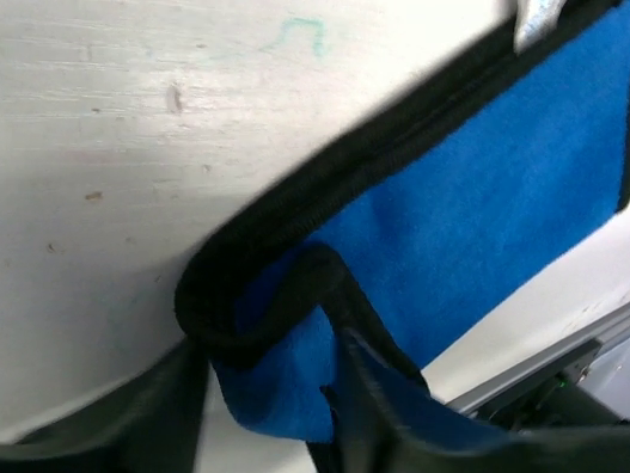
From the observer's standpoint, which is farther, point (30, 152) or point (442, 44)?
point (442, 44)

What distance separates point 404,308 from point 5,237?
0.491 ft

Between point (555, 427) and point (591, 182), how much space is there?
0.265 metres

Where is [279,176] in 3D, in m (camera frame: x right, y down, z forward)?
(-0.011, -0.017, 0.136)

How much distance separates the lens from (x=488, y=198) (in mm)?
195

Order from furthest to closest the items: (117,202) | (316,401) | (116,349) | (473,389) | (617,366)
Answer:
(617,366)
(473,389)
(316,401)
(116,349)
(117,202)

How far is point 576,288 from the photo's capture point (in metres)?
0.370

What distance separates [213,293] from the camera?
137 millimetres

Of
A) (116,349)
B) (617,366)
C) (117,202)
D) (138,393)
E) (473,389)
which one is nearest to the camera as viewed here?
(138,393)

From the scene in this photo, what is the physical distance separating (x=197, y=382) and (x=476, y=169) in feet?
0.414

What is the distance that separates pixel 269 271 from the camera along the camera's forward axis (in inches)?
5.68

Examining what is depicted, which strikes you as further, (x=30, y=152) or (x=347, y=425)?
(x=347, y=425)

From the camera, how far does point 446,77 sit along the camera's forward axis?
0.500 ft

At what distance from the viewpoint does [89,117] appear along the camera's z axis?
3.85 inches

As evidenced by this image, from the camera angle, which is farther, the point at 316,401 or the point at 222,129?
the point at 316,401

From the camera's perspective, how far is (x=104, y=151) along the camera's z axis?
0.103 meters

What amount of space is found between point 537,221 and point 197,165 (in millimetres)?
180

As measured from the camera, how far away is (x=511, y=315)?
12.30 inches

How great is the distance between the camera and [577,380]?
50.0cm

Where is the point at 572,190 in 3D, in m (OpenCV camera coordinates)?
(0.129, -0.023, 0.238)

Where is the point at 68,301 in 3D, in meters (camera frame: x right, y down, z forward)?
(-0.063, 0.017, 0.116)

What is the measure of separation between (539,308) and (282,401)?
259 millimetres

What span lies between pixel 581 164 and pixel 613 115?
0.081 ft
